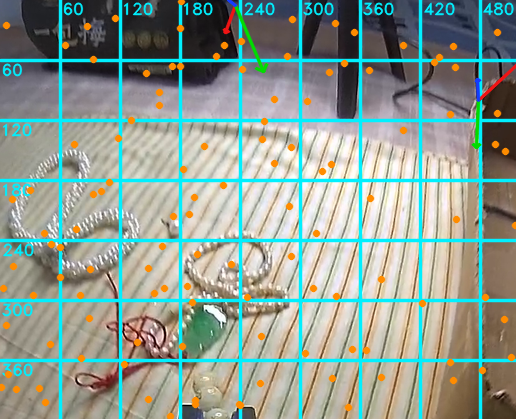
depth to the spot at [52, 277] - 9 in
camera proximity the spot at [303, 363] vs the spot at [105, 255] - the spot at [303, 363]
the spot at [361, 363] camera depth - 8 in
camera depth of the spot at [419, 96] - 15 in
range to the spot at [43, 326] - 8 in
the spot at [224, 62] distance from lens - 17 in
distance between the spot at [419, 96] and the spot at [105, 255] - 12 in
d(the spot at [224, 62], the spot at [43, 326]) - 12 in
